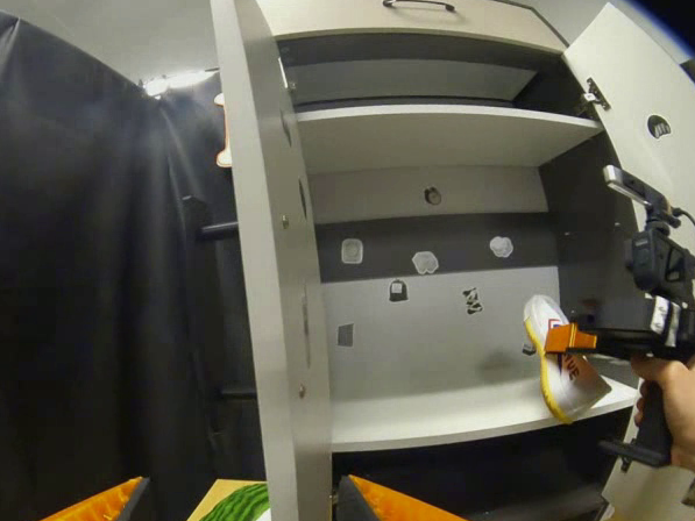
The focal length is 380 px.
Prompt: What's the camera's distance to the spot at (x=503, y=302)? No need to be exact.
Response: 58cm.

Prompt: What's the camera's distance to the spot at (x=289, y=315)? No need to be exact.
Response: 16cm.

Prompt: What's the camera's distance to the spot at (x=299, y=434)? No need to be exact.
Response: 17cm.

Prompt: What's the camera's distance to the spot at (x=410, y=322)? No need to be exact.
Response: 57cm.

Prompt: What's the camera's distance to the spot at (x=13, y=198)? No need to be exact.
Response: 40cm.

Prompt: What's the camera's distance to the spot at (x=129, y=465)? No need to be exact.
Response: 57cm.

